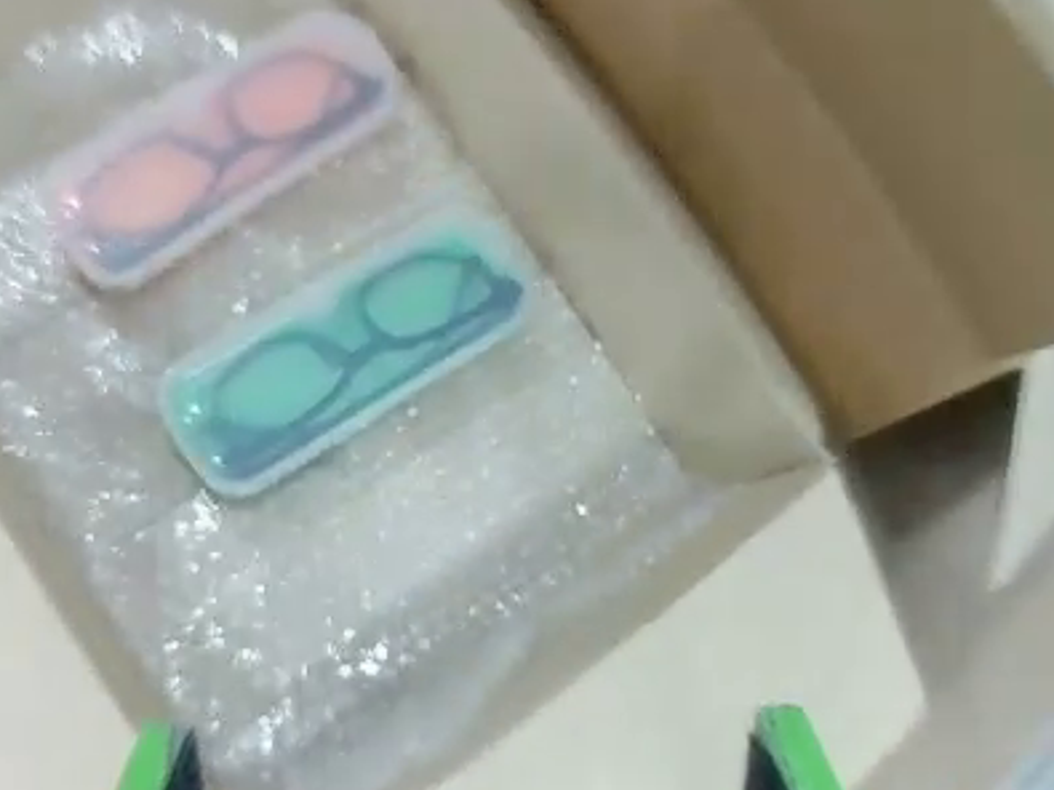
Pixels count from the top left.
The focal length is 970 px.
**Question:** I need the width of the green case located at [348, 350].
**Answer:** 0.064 m.

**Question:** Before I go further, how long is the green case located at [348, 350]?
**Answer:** 0.159 m.

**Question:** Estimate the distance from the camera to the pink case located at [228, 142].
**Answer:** 0.414 m.

